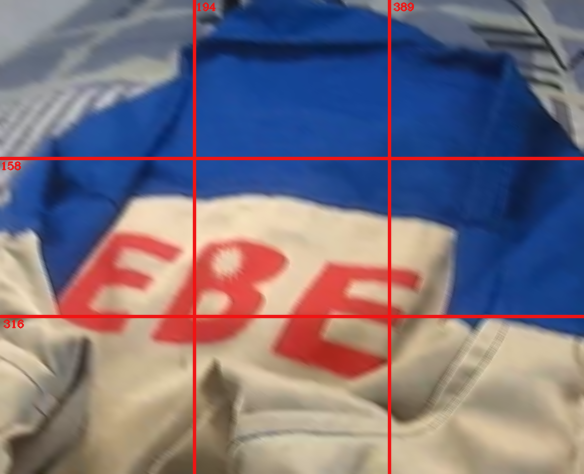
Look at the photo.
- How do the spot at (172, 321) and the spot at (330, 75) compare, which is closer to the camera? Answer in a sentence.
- Of the two, the spot at (172, 321) and the spot at (330, 75), the one nearest the camera is the spot at (172, 321).
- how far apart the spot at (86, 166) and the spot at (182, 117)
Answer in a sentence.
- A string stretched from the spot at (86, 166) to the spot at (182, 117) would measure 69 millimeters.
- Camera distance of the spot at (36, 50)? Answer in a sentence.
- Looking through the camera, the spot at (36, 50) is about 578 millimeters away.
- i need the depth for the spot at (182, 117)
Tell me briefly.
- The spot at (182, 117) is at a depth of 327 millimeters.
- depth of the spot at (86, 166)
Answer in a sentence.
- Along the camera's viewing axis, the spot at (86, 166) is 290 millimeters out.
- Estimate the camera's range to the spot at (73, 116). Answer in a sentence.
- Along the camera's viewing axis, the spot at (73, 116) is 382 millimeters out.
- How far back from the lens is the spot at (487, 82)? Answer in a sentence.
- The spot at (487, 82) lies at roughly 296 millimeters from the camera.
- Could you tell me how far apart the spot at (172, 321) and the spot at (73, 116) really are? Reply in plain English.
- Straight-line distance, the spot at (172, 321) to the spot at (73, 116): 249 millimeters.
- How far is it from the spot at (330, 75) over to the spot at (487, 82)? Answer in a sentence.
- Taking depth into account, the spot at (330, 75) and the spot at (487, 82) are 95 millimeters apart.
